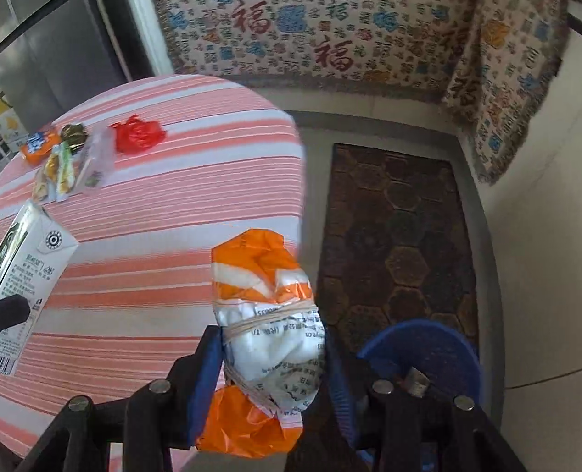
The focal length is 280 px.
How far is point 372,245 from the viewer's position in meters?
0.727

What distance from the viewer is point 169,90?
0.394 meters

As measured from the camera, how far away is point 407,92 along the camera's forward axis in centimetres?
75.5

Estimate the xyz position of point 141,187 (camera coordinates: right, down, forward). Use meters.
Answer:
(-0.159, -0.055, 0.269)

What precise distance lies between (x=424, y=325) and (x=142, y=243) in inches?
15.35

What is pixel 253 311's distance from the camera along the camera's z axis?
0.264ft

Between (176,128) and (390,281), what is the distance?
58.2 cm

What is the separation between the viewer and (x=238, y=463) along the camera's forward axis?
43.7cm

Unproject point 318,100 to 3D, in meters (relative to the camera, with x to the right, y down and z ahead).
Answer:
(0.097, -0.447, 0.847)

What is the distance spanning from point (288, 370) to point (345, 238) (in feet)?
2.245

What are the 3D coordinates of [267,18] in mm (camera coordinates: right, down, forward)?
(-49, -606, 605)

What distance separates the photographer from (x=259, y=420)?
0.075 m

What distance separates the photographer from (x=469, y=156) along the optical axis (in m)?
0.739

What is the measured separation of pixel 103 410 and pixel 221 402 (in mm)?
38

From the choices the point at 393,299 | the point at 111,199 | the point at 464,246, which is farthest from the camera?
the point at 464,246

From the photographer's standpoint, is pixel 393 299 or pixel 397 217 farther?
pixel 397 217

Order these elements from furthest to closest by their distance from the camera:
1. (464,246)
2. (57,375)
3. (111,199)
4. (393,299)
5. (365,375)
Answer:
(464,246)
(393,299)
(111,199)
(57,375)
(365,375)

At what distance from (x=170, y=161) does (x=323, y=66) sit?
654mm

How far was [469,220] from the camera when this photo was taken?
765 millimetres

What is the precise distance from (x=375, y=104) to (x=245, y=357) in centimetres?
93.1

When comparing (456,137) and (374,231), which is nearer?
(374,231)

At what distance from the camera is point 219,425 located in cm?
7.1

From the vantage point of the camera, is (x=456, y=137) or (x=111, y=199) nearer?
(x=111, y=199)
